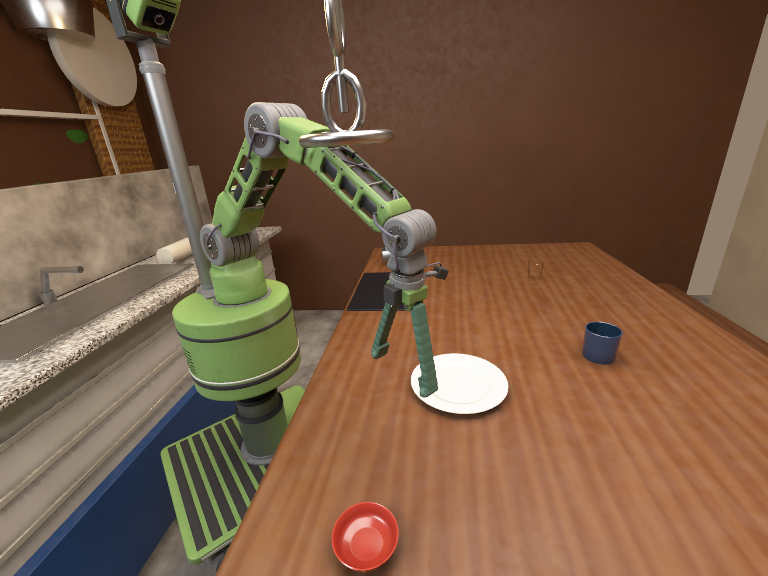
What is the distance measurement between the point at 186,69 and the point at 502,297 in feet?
10.023

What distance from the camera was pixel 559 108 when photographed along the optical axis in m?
2.676

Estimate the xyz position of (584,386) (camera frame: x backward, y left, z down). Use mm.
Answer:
(-1019, -573, 282)

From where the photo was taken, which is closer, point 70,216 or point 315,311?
point 70,216

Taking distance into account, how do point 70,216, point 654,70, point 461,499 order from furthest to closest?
point 654,70, point 70,216, point 461,499

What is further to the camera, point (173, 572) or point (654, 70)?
point (654, 70)

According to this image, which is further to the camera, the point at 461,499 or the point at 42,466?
the point at 42,466

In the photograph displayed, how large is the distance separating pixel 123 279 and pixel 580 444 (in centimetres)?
208.2

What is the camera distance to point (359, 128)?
58.8cm

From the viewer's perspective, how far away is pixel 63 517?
1.272 meters

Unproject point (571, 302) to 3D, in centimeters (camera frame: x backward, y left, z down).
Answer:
(-151.2, -79.5, 6.2)

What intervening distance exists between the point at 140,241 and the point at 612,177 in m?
3.409

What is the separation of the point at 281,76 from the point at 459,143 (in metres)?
1.501

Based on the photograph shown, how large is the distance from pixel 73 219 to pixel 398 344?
5.766 feet

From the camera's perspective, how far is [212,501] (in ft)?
3.724

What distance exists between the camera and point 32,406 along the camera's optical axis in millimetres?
1177

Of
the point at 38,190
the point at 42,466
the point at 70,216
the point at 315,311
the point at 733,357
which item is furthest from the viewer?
the point at 315,311

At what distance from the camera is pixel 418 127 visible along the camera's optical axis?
2.836 meters

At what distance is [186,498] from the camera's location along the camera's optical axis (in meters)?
1.146

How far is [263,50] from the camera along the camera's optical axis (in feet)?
9.025

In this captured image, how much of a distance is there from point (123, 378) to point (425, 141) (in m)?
2.523

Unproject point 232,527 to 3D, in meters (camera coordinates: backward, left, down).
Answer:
(-1.049, 0.446, 0.705)

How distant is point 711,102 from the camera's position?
100.60 inches
